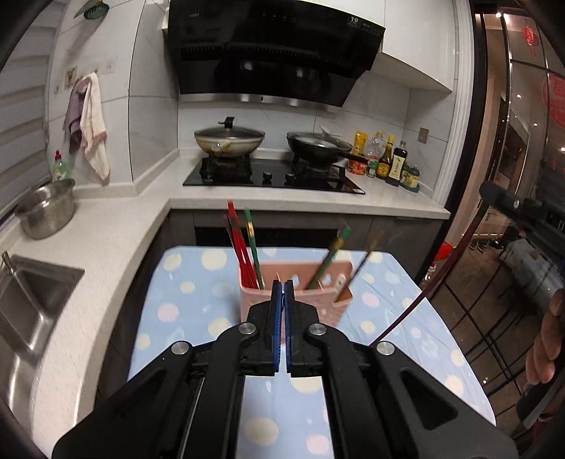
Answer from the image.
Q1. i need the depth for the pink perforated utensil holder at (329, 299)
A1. Approximately 0.306 m.

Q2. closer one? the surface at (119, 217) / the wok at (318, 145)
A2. The surface at (119, 217).

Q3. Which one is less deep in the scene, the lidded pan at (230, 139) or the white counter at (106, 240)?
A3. The white counter.

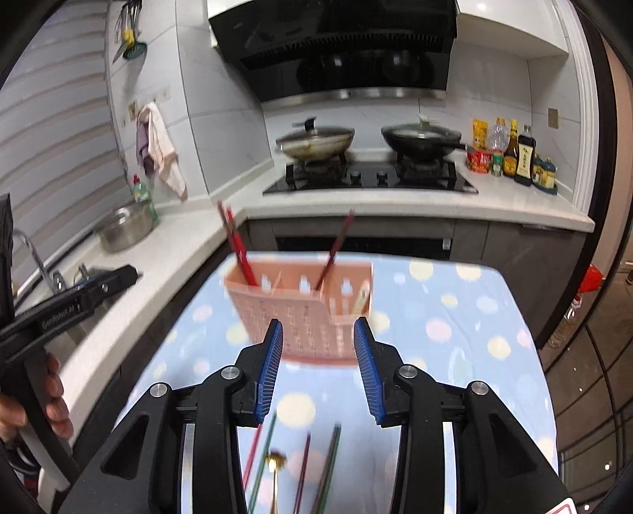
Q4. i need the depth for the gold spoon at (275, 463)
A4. Approximately 0.217 m.

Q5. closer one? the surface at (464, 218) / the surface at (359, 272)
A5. The surface at (359, 272).

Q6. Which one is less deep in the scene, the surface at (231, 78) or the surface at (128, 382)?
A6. The surface at (128, 382).

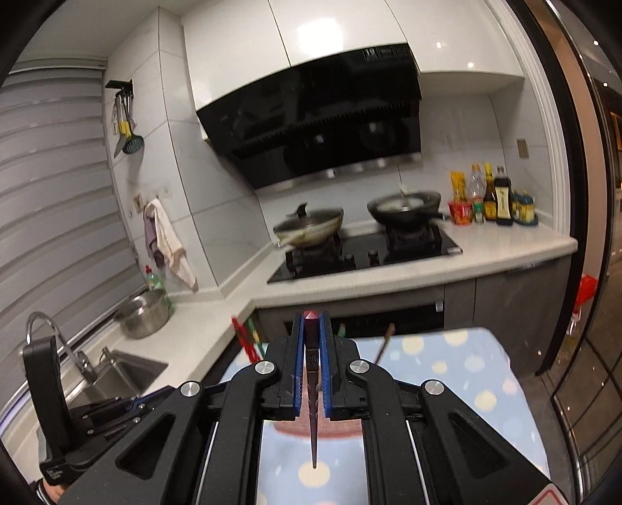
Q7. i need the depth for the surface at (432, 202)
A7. Approximately 0.818 m.

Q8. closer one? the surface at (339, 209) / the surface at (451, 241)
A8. The surface at (451, 241).

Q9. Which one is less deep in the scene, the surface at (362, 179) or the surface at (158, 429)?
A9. The surface at (158, 429).

